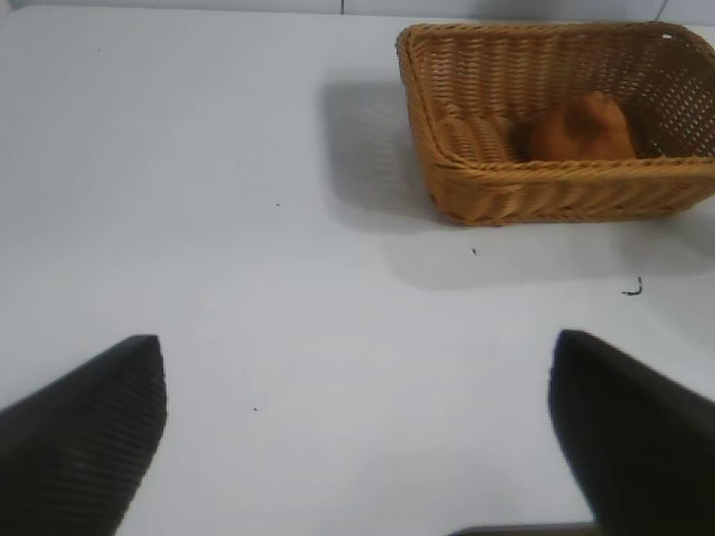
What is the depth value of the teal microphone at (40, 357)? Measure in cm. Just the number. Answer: Not in the image
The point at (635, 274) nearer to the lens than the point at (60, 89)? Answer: Yes
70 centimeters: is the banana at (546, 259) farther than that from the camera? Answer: No banana visible
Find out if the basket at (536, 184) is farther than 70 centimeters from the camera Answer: No
